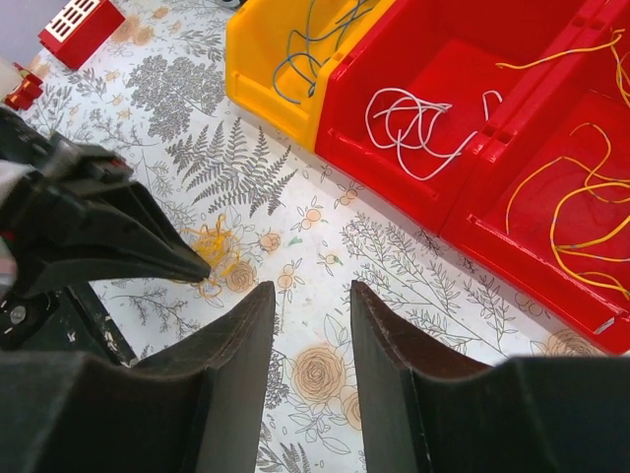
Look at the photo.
Tell me whether the yellow bin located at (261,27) sits left of the fingers. Write 1 for yes and 0 for no.
1
What advance is still needed to bring the fingertips level with the yellow bin? Use centimetres. Just the number.
28.2
